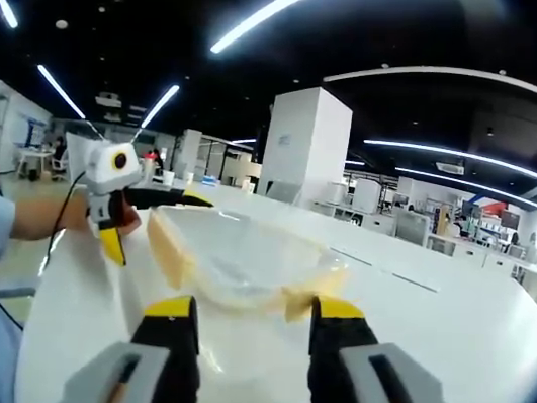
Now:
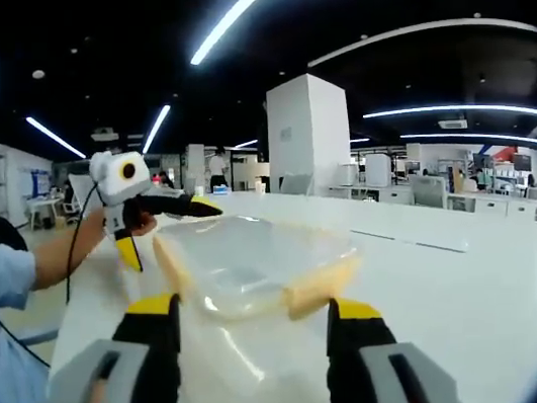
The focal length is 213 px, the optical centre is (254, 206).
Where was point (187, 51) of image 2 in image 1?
[210, 37]
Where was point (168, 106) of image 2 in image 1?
[177, 87]
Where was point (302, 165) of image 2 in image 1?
[294, 174]
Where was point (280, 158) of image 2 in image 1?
[274, 162]
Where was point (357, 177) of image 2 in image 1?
[344, 198]
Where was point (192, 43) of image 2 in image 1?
[218, 30]
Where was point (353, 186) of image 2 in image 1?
[338, 206]
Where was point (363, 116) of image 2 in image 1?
[364, 141]
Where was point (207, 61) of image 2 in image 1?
[227, 52]
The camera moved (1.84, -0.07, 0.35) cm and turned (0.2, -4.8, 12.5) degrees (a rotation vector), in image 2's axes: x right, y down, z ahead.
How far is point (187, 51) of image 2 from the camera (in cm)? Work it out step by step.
In image 1: (210, 37)
Lens distortion: too large to triangulate
Depth by eye ≈ 235.4 cm
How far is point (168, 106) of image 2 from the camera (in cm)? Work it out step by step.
In image 1: (177, 87)
Lens distortion: too large to triangulate
Depth by eye ≈ 396.7 cm
